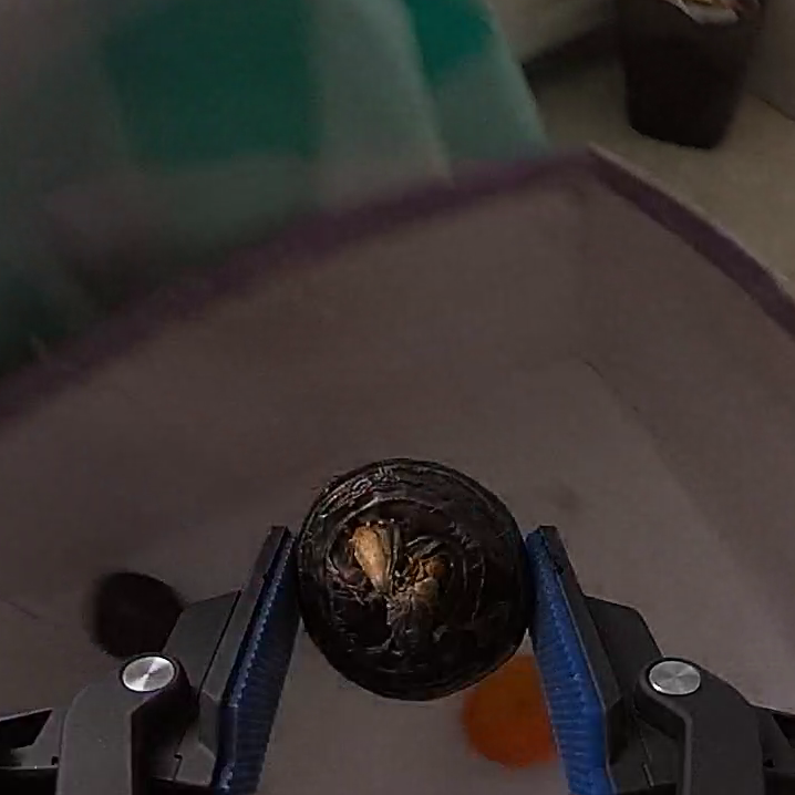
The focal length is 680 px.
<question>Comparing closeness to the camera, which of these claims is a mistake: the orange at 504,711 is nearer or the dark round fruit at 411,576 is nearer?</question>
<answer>the orange is nearer</answer>
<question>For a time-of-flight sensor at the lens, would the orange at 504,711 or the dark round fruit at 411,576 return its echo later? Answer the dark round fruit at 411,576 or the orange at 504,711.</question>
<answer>the orange</answer>
